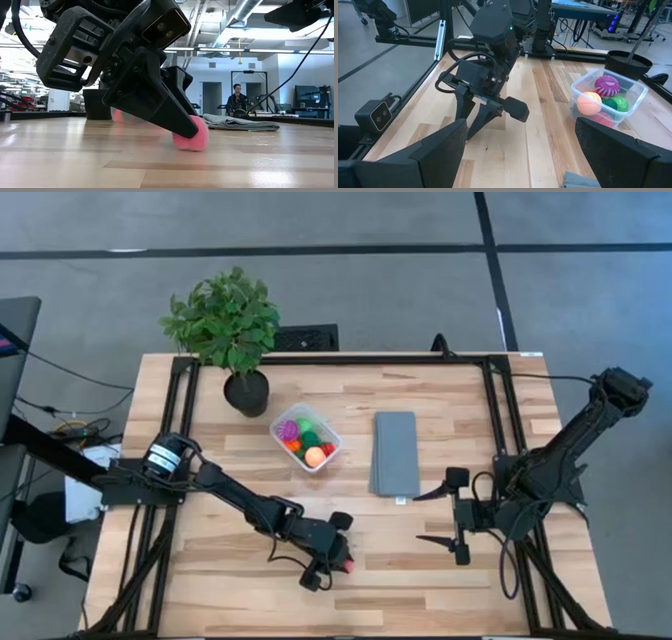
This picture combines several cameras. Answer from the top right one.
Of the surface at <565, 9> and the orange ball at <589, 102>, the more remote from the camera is the surface at <565, 9>.
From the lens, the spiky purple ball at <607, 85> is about 16.1 inches away.
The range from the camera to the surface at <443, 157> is 3.0 inches.
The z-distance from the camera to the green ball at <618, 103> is 15.5 inches.
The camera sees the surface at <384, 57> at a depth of 95.4 inches.
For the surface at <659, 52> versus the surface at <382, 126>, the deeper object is the surface at <659, 52>.
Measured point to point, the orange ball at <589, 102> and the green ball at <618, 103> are 4.5 inches apart.
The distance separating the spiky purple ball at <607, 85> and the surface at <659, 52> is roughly 166.7 inches.
